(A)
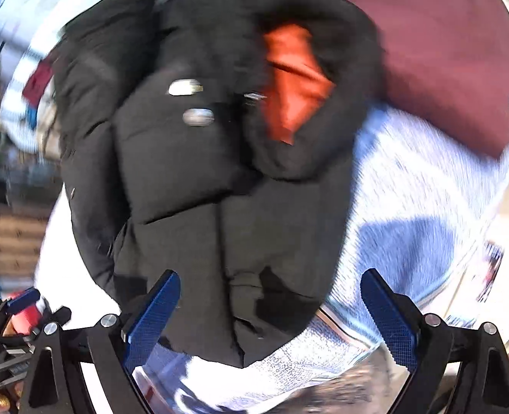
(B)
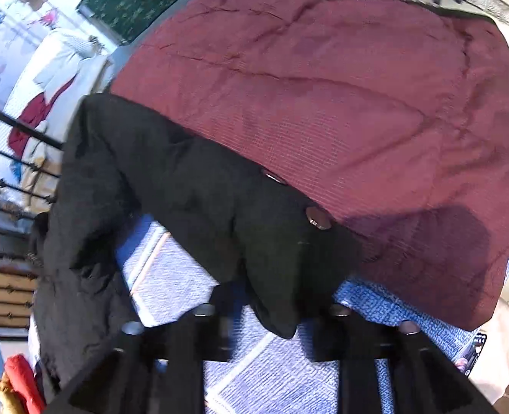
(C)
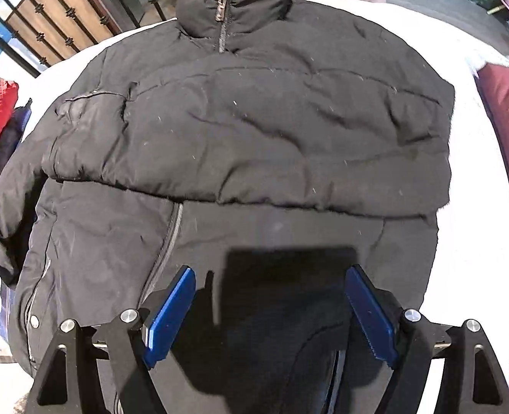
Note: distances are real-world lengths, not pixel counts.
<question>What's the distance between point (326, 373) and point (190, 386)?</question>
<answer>111 millimeters.</answer>
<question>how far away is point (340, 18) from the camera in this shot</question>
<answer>197 millimeters.</answer>
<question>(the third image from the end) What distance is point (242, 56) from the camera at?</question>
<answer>183 millimeters.</answer>
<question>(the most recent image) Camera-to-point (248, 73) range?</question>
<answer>167 millimeters.</answer>
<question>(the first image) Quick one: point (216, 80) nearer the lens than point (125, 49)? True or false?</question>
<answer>True.</answer>
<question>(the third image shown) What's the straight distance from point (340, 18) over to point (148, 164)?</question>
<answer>268 millimeters.</answer>
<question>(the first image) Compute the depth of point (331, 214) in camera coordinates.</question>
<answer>186 millimeters.</answer>
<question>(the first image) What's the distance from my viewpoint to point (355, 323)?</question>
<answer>197 millimeters.</answer>
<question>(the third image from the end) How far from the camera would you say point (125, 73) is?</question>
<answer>212 millimeters.</answer>
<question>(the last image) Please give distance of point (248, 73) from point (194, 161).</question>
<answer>83 millimeters.</answer>
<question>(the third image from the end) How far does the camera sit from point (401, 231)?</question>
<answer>194 millimeters.</answer>
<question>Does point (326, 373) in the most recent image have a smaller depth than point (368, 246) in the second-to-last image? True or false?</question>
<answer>False.</answer>
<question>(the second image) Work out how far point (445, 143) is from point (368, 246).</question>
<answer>85 millimeters.</answer>
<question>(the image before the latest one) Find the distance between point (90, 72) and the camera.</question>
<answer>920 millimeters.</answer>
